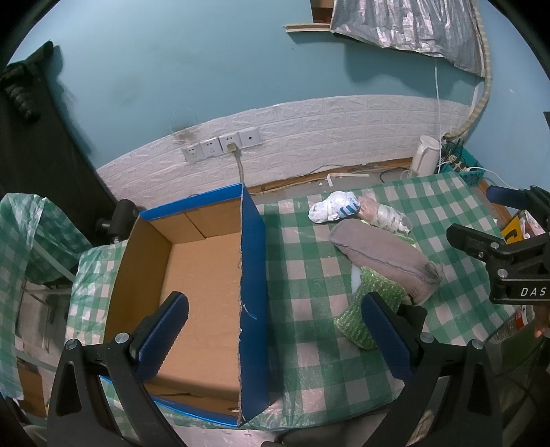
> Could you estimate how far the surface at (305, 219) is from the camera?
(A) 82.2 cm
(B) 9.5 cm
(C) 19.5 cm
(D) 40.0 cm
(D) 40.0 cm
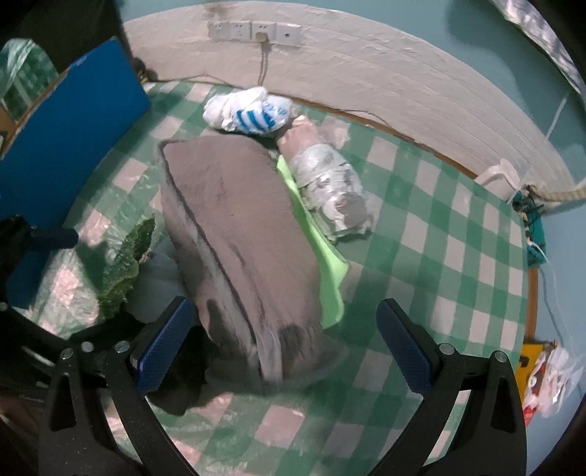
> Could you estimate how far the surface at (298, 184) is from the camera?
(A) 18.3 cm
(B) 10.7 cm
(A) 18.3 cm
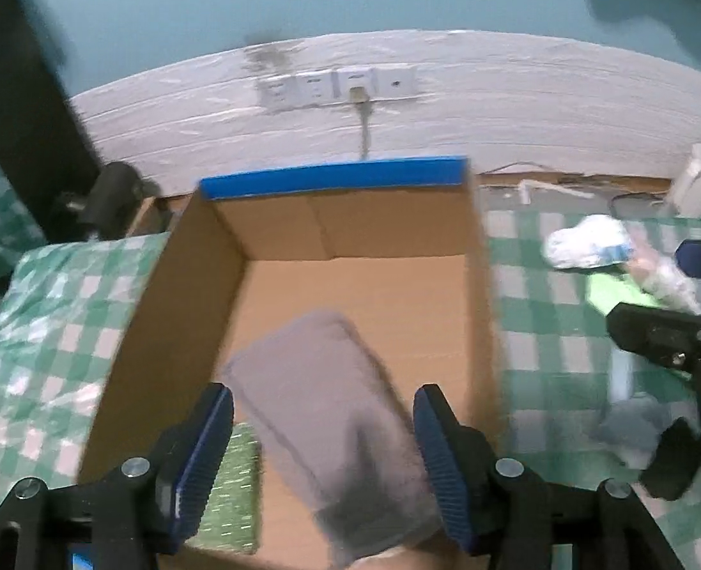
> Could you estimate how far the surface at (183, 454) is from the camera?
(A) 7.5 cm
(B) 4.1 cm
(A) 7.5 cm
